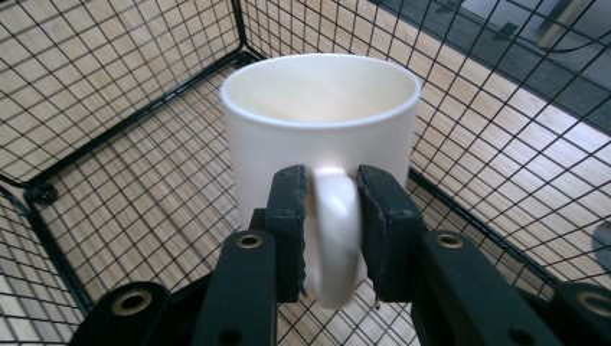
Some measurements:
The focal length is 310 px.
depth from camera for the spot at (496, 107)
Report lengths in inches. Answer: 9.9 in
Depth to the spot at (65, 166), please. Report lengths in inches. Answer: 8.8 in
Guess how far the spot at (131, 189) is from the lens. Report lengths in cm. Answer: 21.7 cm
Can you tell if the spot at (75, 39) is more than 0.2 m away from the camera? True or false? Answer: true
